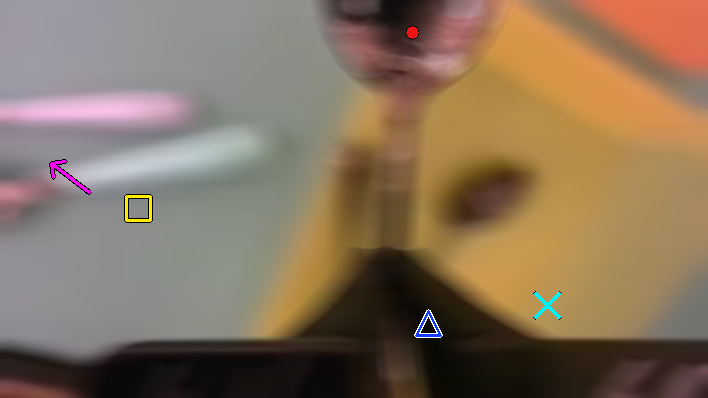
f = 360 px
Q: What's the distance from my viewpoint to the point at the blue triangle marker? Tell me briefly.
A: 69 mm or so.
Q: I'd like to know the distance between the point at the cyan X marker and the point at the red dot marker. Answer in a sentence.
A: My estimate is 245 mm.
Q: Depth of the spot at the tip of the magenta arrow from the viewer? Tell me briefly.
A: Estimated at 193 mm.
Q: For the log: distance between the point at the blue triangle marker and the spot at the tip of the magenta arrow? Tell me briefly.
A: Around 224 mm.
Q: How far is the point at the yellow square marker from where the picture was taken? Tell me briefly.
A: Maybe 206 mm.
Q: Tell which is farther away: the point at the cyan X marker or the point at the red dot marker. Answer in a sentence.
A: The farther one is the point at the cyan X marker.
